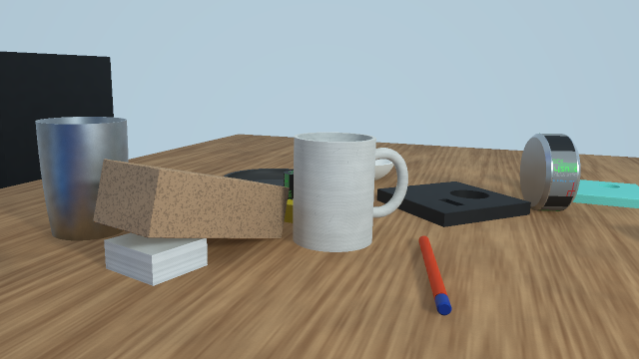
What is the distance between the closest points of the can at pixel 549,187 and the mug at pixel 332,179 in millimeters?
164 mm.

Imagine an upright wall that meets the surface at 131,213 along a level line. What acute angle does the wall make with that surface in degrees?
15°.

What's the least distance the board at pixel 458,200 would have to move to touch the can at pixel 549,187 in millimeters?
7 mm.

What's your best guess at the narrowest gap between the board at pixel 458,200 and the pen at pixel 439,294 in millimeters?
53 mm.

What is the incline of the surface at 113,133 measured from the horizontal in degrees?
90°.

